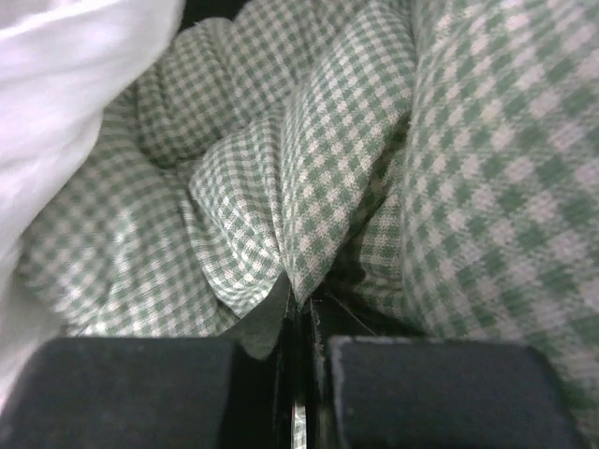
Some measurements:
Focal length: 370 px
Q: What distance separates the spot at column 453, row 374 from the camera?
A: 3 centimeters
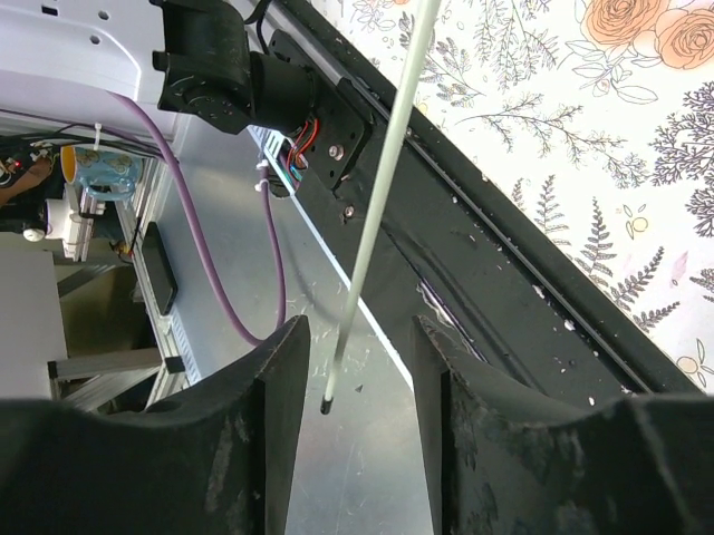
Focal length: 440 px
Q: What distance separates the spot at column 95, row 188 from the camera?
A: 79 centimeters
